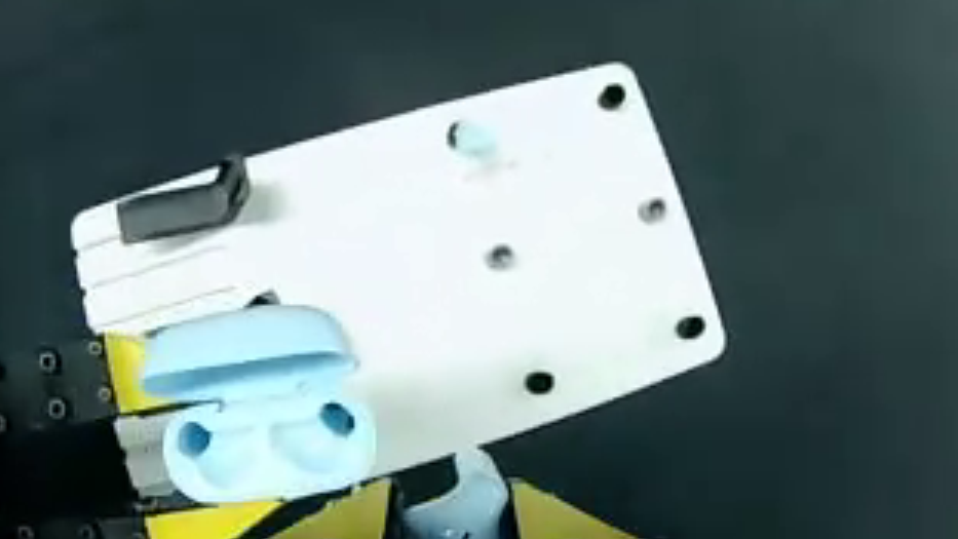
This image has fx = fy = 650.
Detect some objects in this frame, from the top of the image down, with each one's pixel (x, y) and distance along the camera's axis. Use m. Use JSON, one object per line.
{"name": "black plastic clip", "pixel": [164, 214], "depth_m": 0.267}
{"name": "white plastic board", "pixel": [512, 260], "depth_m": 0.301}

